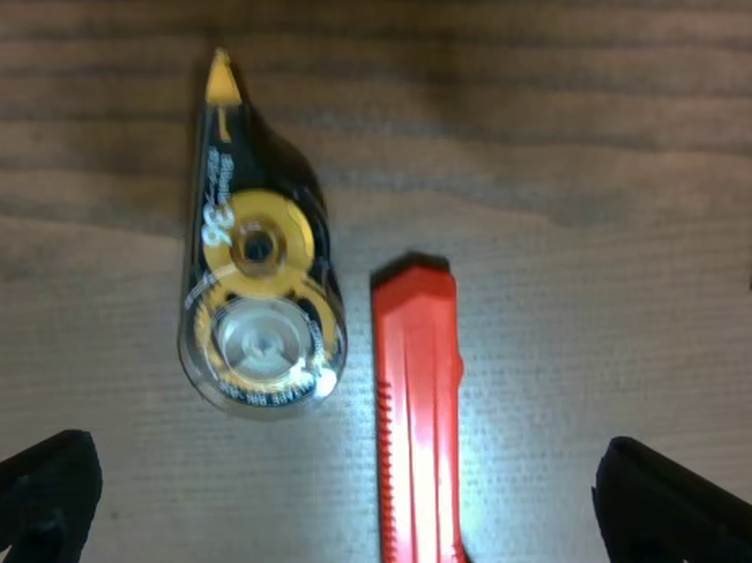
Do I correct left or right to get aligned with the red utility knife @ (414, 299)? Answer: Right.
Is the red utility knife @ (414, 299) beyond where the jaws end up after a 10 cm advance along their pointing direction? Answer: No.
